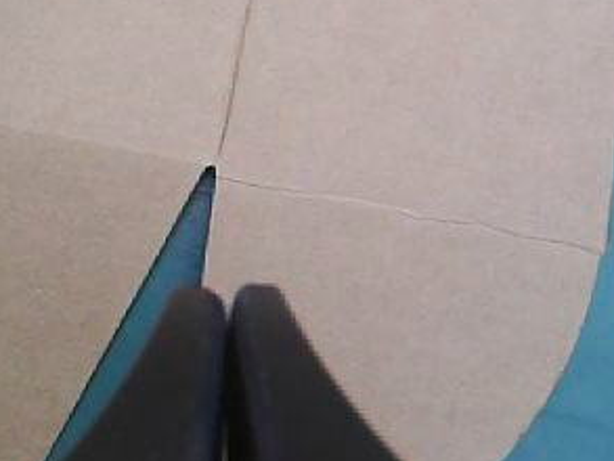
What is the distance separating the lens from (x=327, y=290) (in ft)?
0.868

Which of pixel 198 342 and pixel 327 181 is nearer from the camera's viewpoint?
pixel 198 342

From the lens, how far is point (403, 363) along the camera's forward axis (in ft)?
0.872

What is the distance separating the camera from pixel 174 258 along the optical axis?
0.854 feet

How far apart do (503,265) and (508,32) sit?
61 millimetres

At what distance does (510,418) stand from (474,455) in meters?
0.013

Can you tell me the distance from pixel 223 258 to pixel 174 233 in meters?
0.014

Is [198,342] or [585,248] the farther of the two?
[585,248]

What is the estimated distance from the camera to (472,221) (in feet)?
0.890

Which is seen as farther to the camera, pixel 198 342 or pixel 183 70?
pixel 183 70

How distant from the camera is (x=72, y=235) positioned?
257 mm

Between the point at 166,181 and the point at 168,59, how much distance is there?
32 mm

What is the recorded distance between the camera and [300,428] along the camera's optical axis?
0.090 m

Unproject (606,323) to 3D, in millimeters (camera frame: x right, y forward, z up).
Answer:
(74, 274, -22)

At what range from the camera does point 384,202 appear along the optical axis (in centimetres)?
26.8

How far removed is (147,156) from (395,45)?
71mm

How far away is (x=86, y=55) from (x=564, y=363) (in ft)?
0.468

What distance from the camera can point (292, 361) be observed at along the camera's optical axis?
0.102 metres

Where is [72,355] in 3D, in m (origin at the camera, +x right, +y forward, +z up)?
(-0.057, 0.255, -0.030)

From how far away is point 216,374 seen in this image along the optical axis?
0.100 meters

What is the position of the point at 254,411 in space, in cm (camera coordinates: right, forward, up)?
(-0.5, 9.4, -1.6)
